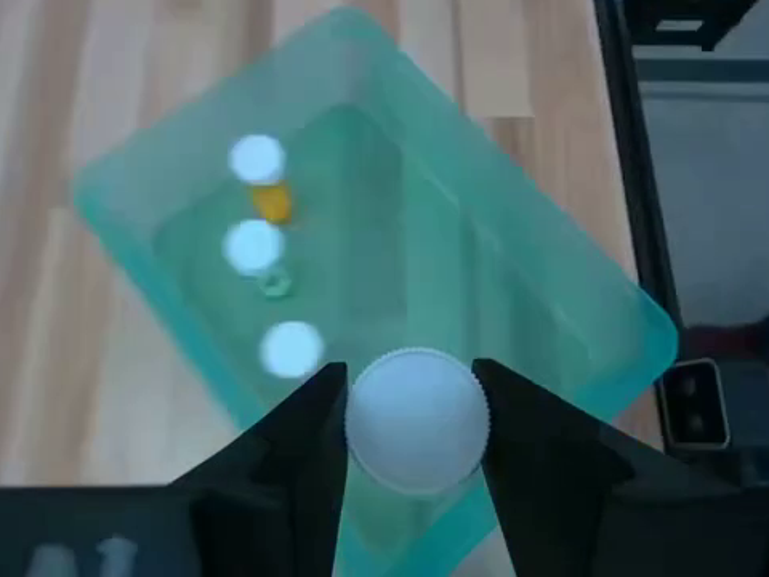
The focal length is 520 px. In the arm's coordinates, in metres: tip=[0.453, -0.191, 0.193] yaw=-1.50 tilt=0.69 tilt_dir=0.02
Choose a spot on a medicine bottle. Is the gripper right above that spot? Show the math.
Medicine bottle: at (418, 420)
Going straight down, the gripper lands at: (408, 384)
Error right in the picture ~ -0.001 m
Error up in the picture ~ -0.009 m
Picture right, in the arm's axes = (cos(yaw), sin(yaw)) = (cos(-1.50), sin(-1.50)) = (0.071, -0.997)
Picture up, in the arm's axes = (-sin(yaw), cos(yaw)) = (0.997, 0.071)
Move = error right * picture right + error up * picture up = -0.001 * (0.071, -0.997) + (-0.009) * (0.997, 0.071) = (-0.009, 0.000) m
New position = tip + move = (0.453, -0.191) + (-0.009, 0.000) = (0.444, -0.191) m
Distance to move = sqrt((-0.009)**2 + 0.000**2) = 0.009 m
Lined up (within 0.02 m)? 0.009 < 0.02, so yes
